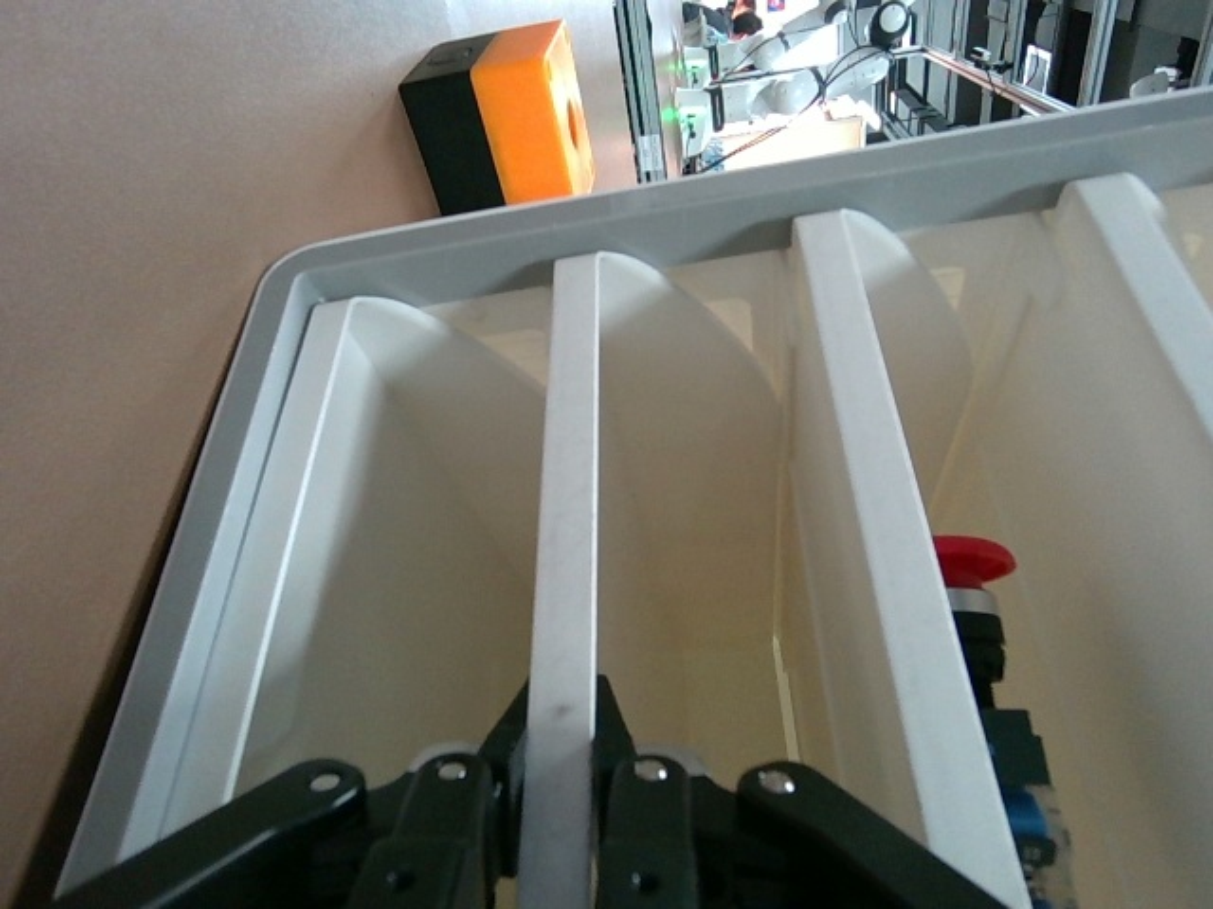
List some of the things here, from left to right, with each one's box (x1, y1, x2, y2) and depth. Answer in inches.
- orange and black box: [400, 21, 595, 214]; 12.3 in
- red emergency stop button: [932, 536, 1016, 589]; 6.6 in

